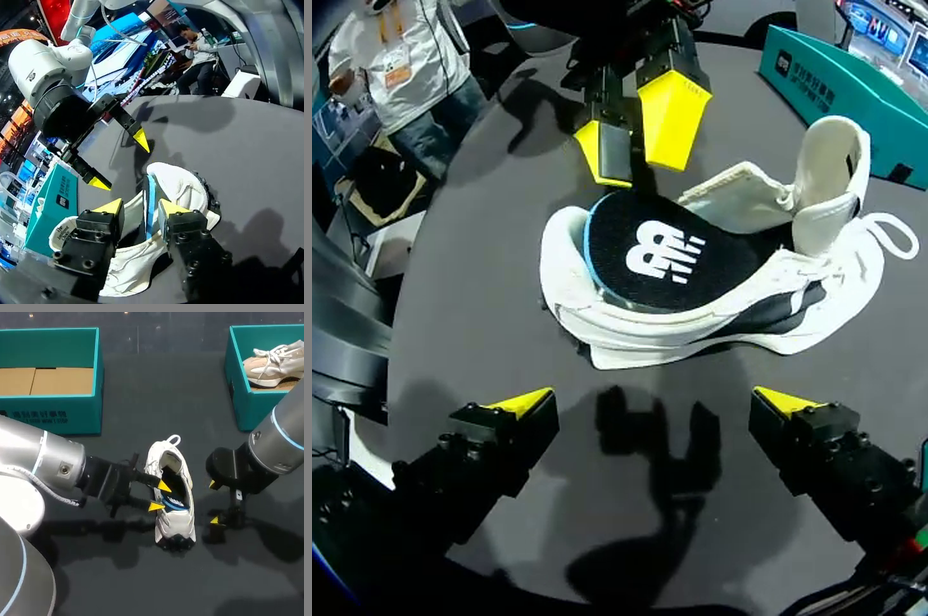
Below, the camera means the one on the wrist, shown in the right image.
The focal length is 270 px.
What's the camera's distance to the dark insole seen at 654,252? Round it.
=> 13 cm.
How far back from the lens is point 554,378? Round it.
=> 21 cm.
Which is the closer of the two, point 526,85 or point 732,178?
=> Point 732,178.
distance from camera to point 724,80? Round it.
=> 37 cm.
Judging from the image, how far is the dark insole seen at 654,252 from point 554,378? Round it.
=> 14 cm.
From the viewpoint of this shot, is point 811,222 under 6 cm away? Return a boolean.
=> False
How far from the camera would you say point 429,373 is? Round it.
=> 23 cm.
Quick one: depth of point 554,156? Round it.
=> 31 cm.
